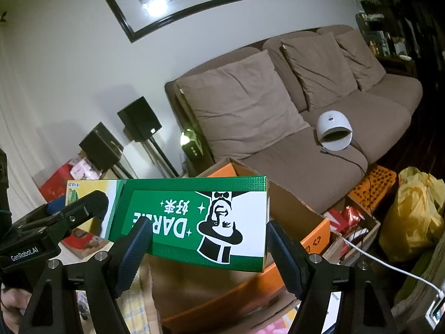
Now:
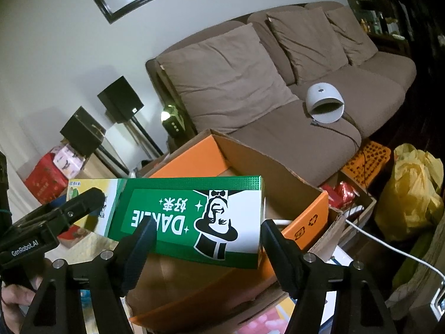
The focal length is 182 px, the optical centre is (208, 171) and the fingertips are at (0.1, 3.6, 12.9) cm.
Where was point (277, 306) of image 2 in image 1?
[284, 316]
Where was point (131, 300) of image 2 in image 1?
[158, 306]
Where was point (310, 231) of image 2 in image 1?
[315, 249]
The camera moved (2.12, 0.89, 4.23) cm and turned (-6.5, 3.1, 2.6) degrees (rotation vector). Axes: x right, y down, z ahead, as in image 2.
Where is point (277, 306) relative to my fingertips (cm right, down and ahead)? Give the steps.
Match in image 1: (284, 316)
Lens distortion: too large to triangulate
Depth by eye ≈ 20.9 cm
Right of the camera ≈ 10.7 cm
Down from the camera ≈ 20.9 cm
Offset = (right, down, depth) - fingertips = (10.7, 20.9, 20.9) - (0.1, 3.6, 12.9) = (10.6, 17.3, 8.0) cm
Between the fingers? no
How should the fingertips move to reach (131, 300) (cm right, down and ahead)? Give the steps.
Match in image 1: (158, 306)
Lens distortion: too large to triangulate
Depth by eye ≈ 15.7 cm
Right of the camera ≈ -8.8 cm
Down from the camera ≈ 14.9 cm
Offset = (right, down, depth) - fingertips = (-8.8, 14.9, 15.7) - (0.1, 3.6, 12.9) = (-8.9, 11.3, 2.8) cm
Between the fingers? no
